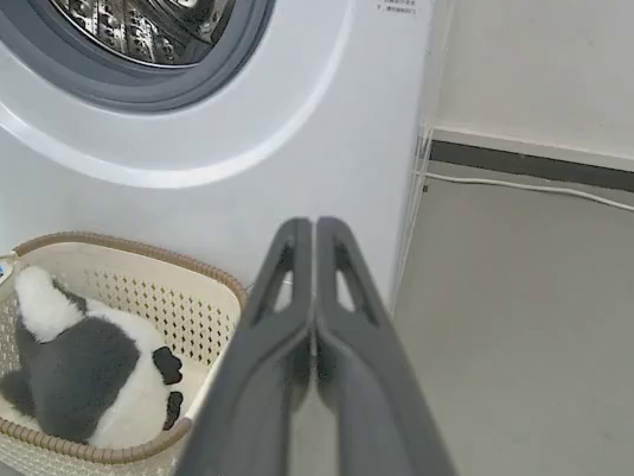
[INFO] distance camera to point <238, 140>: 56 centimetres
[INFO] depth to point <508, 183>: 106 centimetres
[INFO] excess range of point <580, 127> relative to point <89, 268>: 31 centimetres
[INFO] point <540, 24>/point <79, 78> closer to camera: Point <79, 78>
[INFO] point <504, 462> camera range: 65 centimetres
